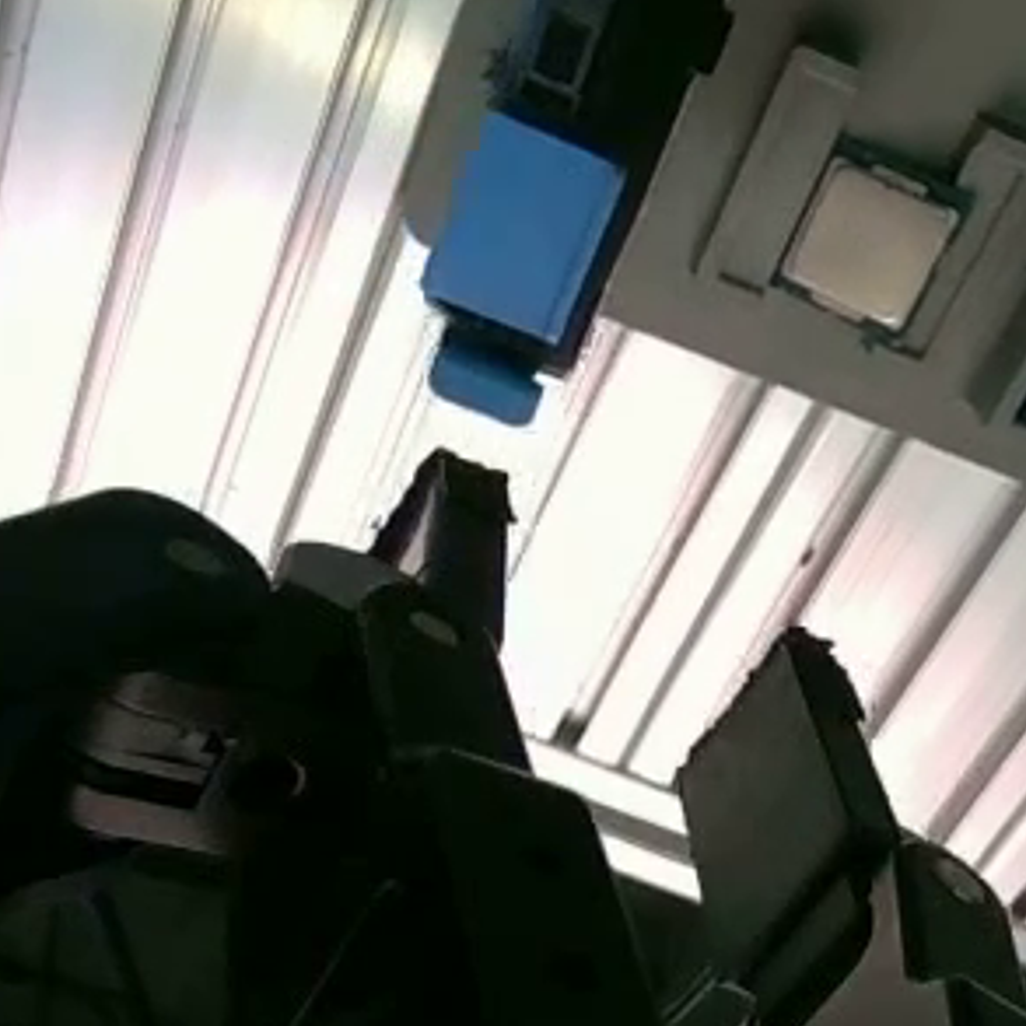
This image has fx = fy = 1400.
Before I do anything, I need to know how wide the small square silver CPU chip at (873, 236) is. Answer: 3 cm
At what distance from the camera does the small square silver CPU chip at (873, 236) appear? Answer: 33 cm
